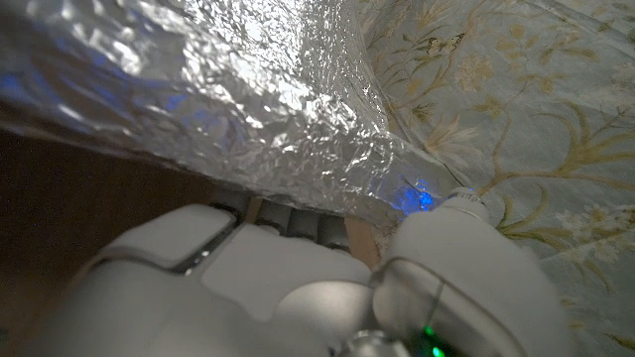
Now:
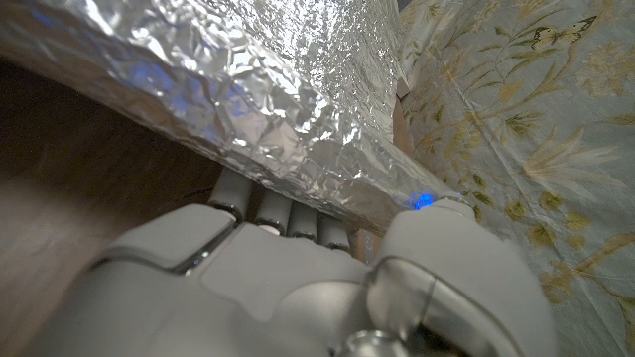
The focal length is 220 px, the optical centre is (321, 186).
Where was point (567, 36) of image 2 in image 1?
[448, 46]
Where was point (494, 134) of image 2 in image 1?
[404, 120]
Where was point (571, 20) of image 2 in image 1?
[450, 34]
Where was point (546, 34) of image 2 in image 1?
[435, 43]
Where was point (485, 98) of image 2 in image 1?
[397, 92]
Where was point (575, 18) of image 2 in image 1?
[453, 33]
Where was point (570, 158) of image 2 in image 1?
[452, 136]
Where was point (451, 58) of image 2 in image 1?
[372, 57]
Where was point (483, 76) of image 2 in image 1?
[396, 74]
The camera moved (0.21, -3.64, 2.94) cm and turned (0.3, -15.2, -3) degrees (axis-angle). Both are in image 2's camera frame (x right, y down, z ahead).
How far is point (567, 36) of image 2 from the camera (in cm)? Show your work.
Same point in image 1: (448, 46)
Lens distortion: small, but non-square pixels can throw off triangulation
Depth ≈ 40.8 cm
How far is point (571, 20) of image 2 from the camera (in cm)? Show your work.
Same point in image 1: (450, 34)
Lens distortion: small, but non-square pixels can throw off triangulation
Depth ≈ 40.9 cm
